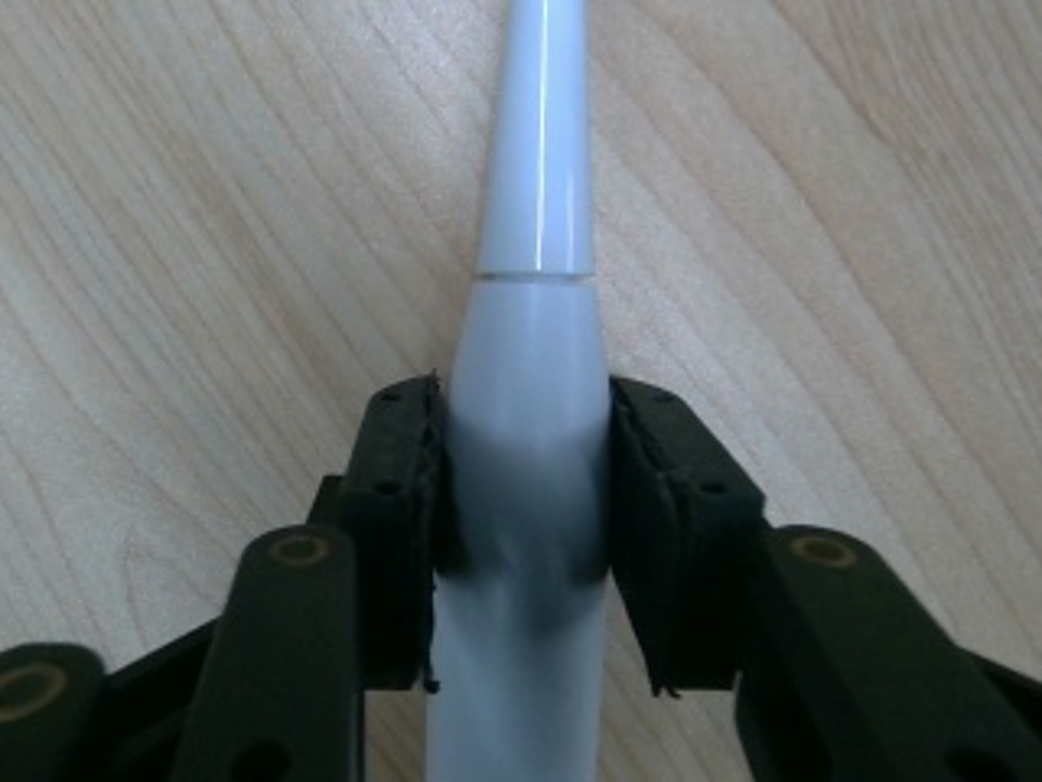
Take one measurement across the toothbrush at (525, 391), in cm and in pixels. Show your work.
Actual size ≈ 1.9 cm
Edge pixels: (451, 387), (607, 397)
Apparent size = √((607 - 451)² + (397 - 387)²) = 156 px
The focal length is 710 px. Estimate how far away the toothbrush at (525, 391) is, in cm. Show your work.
Distance = focal length · actual size / apparent size = 710 · 1.9 / 156 = 8.6 cm
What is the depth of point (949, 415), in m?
0.11
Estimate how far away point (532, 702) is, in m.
0.09
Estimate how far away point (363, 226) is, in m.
0.11
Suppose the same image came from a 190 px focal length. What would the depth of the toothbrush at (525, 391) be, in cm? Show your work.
Distance = focal length · actual size / apparent size = 190 · 1.9 / 156 = 2.3 cm
